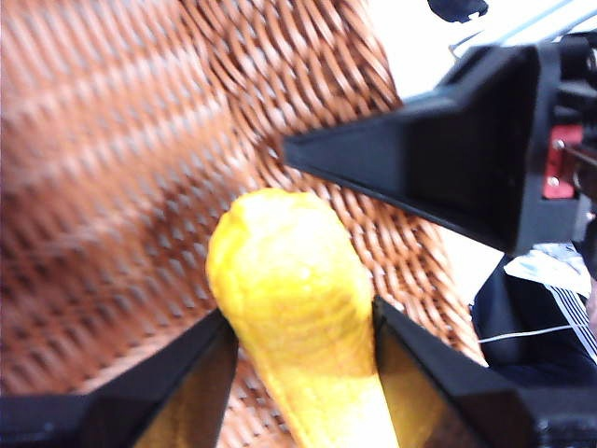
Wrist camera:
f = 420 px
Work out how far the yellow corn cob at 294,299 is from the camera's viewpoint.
13.3 cm
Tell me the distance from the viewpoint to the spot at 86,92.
17.4 cm
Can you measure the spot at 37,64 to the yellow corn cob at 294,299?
13.6 cm
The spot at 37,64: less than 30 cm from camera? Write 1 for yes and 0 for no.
1
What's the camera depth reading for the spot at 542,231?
17.0 cm
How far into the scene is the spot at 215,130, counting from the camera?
20.0 cm
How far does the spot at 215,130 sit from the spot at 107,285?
8.4 cm
